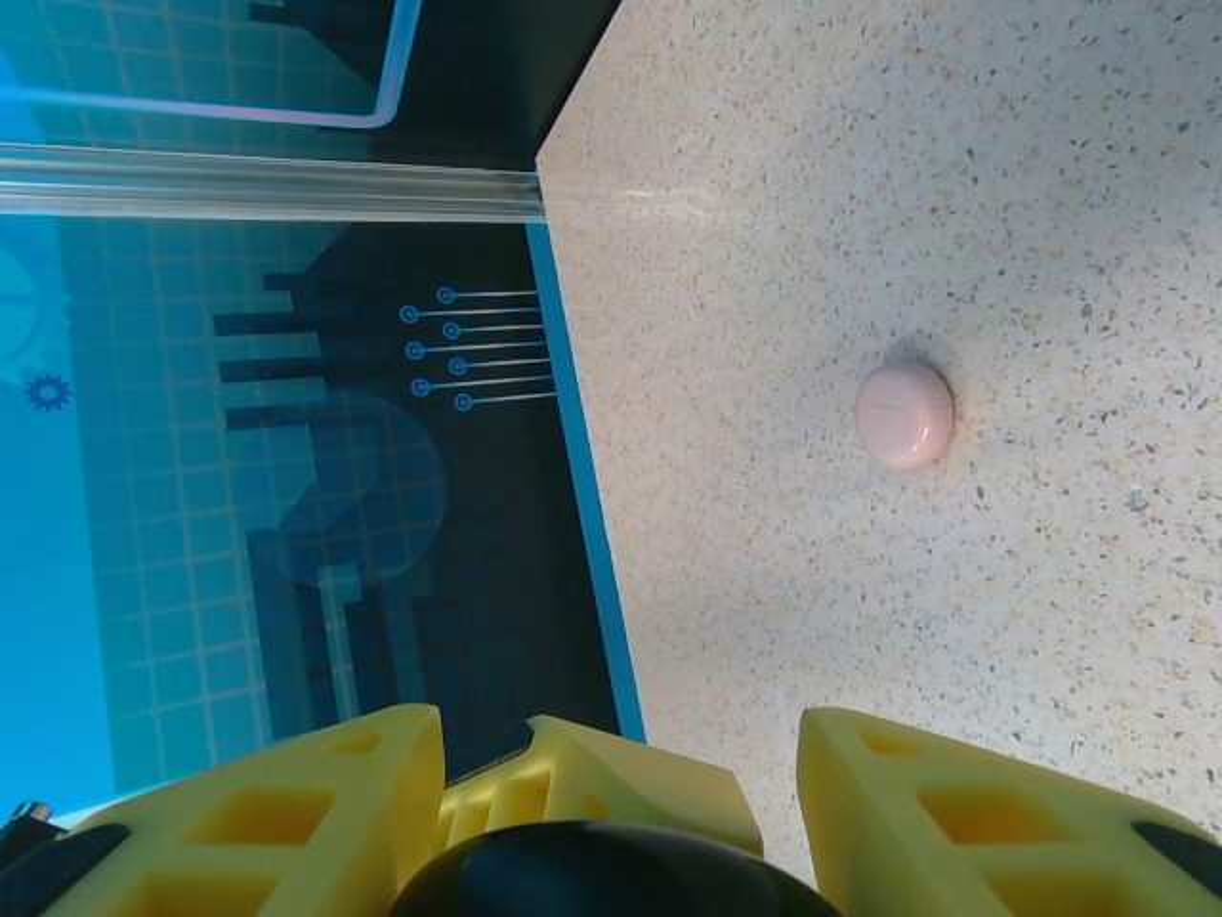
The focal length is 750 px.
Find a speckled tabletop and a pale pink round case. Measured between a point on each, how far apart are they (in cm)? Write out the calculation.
Speckled tabletop: pixel (991, 172), depth ≈ 29.9 cm
Pale pink round case: pixel (905, 415), depth ≈ 32.8 cm
Gap in the image plane ≈ 9.9 cm
Depth gap = 32.8 − 29.9 = 2.9 cm
Total distance = √(gap in the image plane² + depth gap²) = √(9.9² + 2.9²) = 10.3 cm
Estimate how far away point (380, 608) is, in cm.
66.2
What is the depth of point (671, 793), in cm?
9.1
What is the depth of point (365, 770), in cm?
7.3
